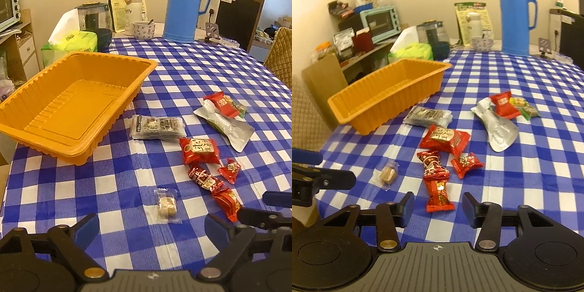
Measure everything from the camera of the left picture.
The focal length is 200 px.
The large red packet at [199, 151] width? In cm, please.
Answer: 3.6 cm
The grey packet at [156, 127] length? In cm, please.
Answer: 8.5 cm
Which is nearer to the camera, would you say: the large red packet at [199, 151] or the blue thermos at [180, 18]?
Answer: The large red packet
